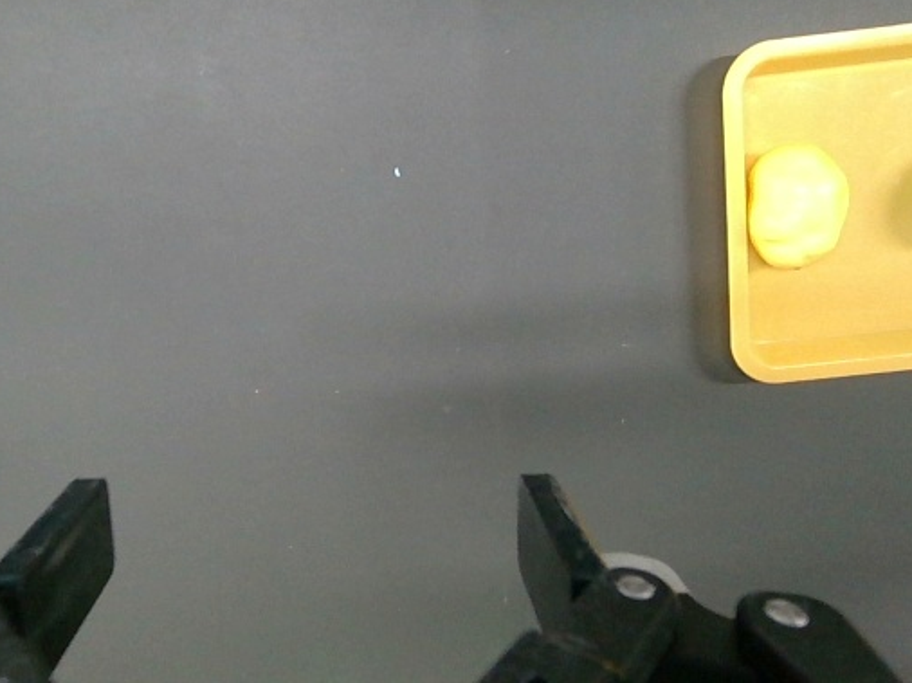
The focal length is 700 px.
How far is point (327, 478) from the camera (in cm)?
59.6
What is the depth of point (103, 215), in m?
0.565
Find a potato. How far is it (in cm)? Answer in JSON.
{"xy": [795, 204], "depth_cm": 50.5}
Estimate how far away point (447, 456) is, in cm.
59.1
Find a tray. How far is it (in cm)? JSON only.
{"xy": [842, 350], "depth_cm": 55.4}
